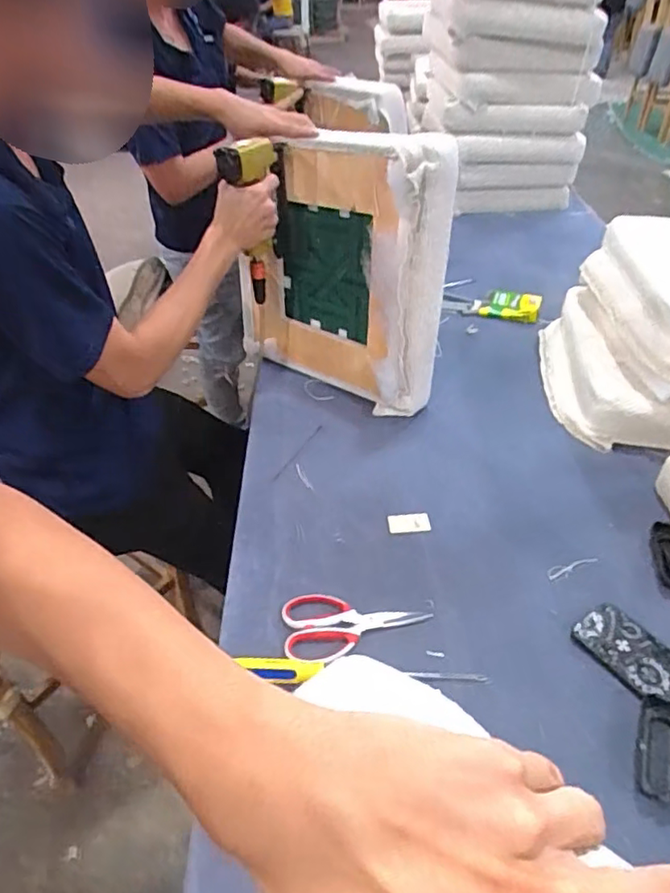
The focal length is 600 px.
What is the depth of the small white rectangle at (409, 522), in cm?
92.5
